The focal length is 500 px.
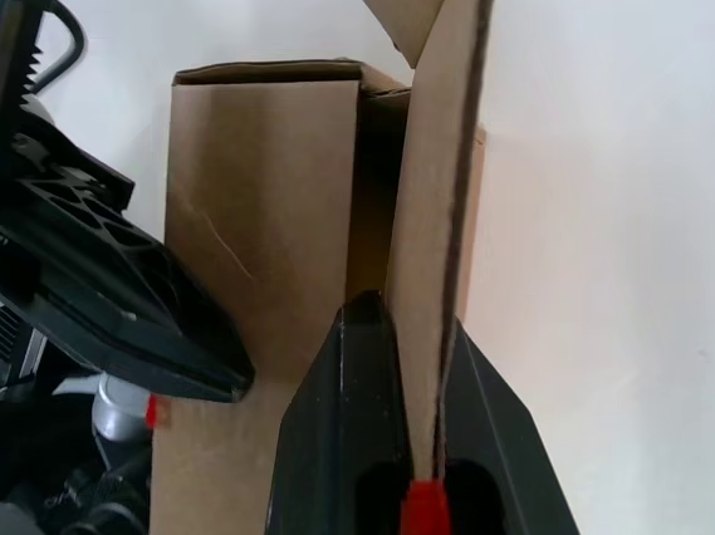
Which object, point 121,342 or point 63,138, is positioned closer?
point 121,342

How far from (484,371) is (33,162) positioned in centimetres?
12.3

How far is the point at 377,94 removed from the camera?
4.11 inches

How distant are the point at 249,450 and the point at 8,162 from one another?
0.280 feet

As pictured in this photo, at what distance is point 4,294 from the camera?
0.356 feet

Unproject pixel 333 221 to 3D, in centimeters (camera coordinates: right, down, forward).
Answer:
(-0.5, -0.9, 10.1)

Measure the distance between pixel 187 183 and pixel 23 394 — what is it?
93 mm

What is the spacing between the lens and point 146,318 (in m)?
0.101

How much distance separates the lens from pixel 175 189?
118 mm

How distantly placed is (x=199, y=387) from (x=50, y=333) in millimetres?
36

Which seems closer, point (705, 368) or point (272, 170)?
point (272, 170)

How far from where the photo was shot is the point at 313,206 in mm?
103

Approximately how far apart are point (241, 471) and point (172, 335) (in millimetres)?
37

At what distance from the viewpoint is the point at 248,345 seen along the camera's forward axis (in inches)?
4.41

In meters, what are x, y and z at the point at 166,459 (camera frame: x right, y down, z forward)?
(-0.046, 0.047, 0.121)

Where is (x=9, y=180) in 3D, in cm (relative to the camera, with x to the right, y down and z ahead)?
(-8.0, -2.0, 11.4)

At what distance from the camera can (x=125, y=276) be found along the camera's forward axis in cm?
10.4

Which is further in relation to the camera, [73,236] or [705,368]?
[705,368]

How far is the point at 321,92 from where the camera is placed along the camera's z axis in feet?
0.325

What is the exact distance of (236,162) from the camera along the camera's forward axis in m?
0.109

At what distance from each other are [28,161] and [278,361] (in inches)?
3.24
